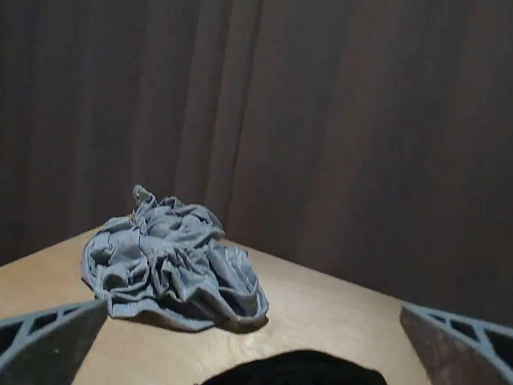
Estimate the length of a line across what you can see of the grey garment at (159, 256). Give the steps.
True size ≈ 17.9 cm
Endpoints: (86, 243), (255, 275)
Size in pixels = √((255 - 86)² + (275 - 243)²) = 172 px
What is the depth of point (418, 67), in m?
0.955
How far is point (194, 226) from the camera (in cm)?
50.2
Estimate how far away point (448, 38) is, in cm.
93.2
